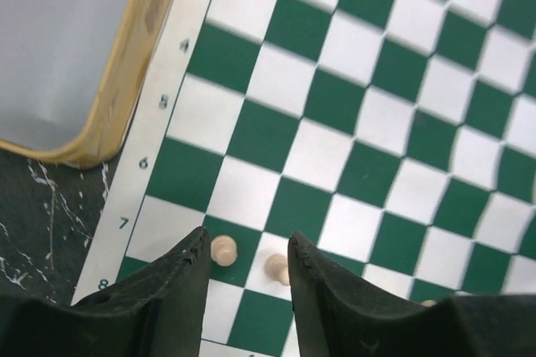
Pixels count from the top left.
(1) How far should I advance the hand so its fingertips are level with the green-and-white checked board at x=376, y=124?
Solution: Approx. 9.9 cm.
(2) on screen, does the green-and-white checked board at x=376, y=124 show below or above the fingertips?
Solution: The green-and-white checked board at x=376, y=124 appears above the fingertips in the frame.
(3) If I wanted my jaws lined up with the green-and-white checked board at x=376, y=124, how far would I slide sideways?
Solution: Close to 8.3 cm to the right.
